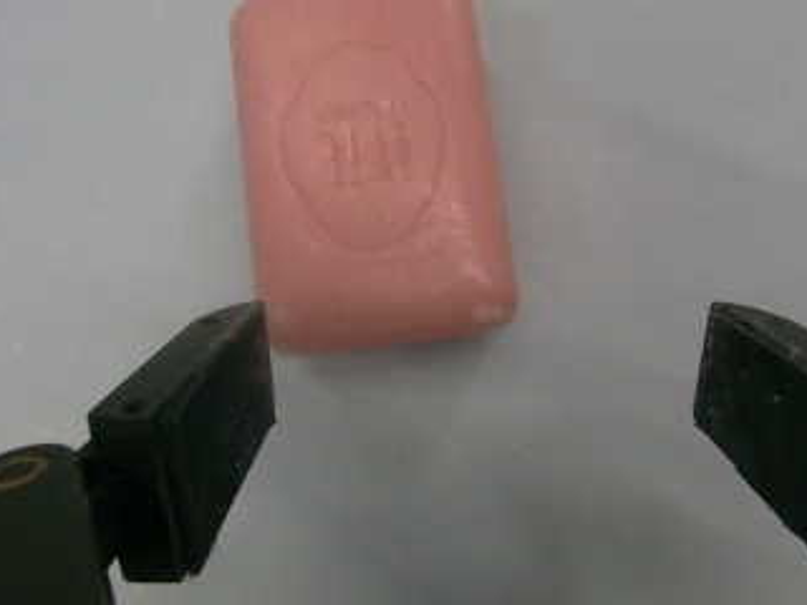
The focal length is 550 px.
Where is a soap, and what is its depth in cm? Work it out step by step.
Pixel: (371, 177)
Endpoints: (246, 181), (494, 154)
Size in pixels = sqrt((494 - 246)^2 + (181 - 154)^2) = 249 px
Real size: about 5.1 cm
Distance = focal length * real size / size in pixels = 550 * 5.1 / 249 = 11.3 cm
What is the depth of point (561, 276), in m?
0.129
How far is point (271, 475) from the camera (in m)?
0.127
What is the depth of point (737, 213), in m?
0.128
